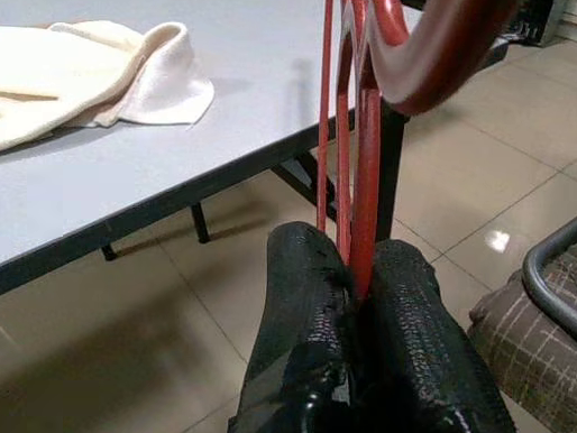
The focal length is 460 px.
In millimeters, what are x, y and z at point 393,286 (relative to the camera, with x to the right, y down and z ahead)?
(17, 11, 72)

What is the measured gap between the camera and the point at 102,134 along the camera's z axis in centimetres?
26.7

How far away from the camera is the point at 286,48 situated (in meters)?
0.349

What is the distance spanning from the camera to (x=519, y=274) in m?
0.581

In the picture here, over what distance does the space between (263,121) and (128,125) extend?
80 mm

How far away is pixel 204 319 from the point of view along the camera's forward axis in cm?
101.4

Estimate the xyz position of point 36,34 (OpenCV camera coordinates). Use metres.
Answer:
(-0.170, -0.124, 0.313)

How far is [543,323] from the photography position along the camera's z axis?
52.4 cm

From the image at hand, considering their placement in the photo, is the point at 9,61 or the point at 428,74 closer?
the point at 428,74

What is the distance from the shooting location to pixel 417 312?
6.5 centimetres

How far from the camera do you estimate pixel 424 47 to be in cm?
5.1

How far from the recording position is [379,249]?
0.086 metres

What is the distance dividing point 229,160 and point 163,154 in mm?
37

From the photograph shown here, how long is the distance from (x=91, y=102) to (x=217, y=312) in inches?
32.05

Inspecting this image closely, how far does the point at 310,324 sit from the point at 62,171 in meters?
0.225

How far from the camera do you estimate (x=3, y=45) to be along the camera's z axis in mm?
304

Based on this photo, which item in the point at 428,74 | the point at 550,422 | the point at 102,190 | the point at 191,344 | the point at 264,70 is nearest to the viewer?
the point at 428,74

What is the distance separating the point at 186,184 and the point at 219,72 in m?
0.123

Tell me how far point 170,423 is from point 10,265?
0.782 metres

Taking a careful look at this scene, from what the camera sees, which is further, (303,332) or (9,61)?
(9,61)

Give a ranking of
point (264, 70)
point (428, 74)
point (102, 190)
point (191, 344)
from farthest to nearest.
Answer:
point (191, 344) > point (264, 70) > point (102, 190) > point (428, 74)

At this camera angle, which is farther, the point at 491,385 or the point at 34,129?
the point at 34,129

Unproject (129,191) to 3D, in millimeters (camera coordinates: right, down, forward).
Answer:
(-80, -13, 233)
